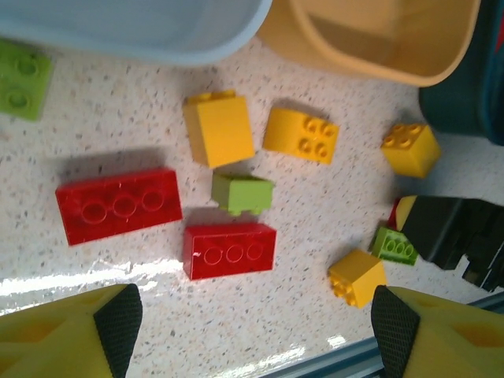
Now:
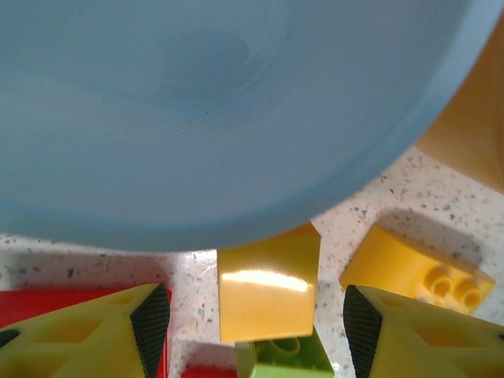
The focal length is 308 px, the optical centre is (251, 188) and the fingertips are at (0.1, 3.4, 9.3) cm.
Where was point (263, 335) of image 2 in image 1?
[230, 159]
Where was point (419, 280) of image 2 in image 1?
[301, 127]
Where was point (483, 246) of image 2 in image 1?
[330, 115]
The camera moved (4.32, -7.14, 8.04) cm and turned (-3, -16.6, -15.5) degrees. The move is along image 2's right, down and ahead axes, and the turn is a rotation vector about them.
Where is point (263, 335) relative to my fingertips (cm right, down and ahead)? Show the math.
Match in image 1: (230, 159)
Lens distortion: small
Without the rotation = (230, 159) rotated by (3, 16.6, 15.5) degrees = (331, 149)
Shift in y = 149 - 335 = -186 px
Pixels from centre = 149 - 188 = -39 px
Depth = (focal length × move down - pixels from centre × move ahead) / shift = (308 × (-7.14) - (-39) × 8.04) / (-186) = (-2199.12 - (-313.56)) / (-186) = -1885.56 / (-186) = 10.1 cm
Right of the camera = (x - centre x) × depth / focal length = (263 - 251) × 10.1 / 308 = 0.4 cm
Down from the camera = (y - centre y) × depth / focal length = (335 - 188) × 10.1 / 308 = 4.8 cm
From the fingertips = (right, down, depth) - fingertips = (0.4, 4.8, 10.1) - (0.1, 3.4, 9.3) = (0.3, 1.4, 0.8) cm
Between the fingers? maybe
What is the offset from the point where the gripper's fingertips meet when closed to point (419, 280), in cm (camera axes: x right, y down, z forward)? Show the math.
Match in image 1: (301, 127)
Lens distortion: small
Without the rotation = (301, 127) rotated by (3, 16.6, 15.5) degrees = (419, 133)
Shift in y = 133 - 280 = -147 px
Pixels from centre = 133 - 188 = -55 px
Depth = (focal length × move down - pixels from centre × move ahead) / shift = (308 × (-7.14) - (-55) × 8.04) / (-147) = (-2199.12 - (-442.2)) / (-147) = -1756.92 / (-147) = 12.0 cm
Right of the camera = (x - centre x) × depth / focal length = (419 - 251) × 12.0 / 308 = 6.5 cm
Down from the camera = (y - centre y) × depth / focal length = (280 - 188) × 12.0 / 308 = 3.6 cm
From the fingertips = (right, down, depth) - fingertips = (6.5, 3.6, 12.0) - (0.1, 3.4, 9.3) = (6.4, 0.2, 2.7) cm
Between the fingers? no
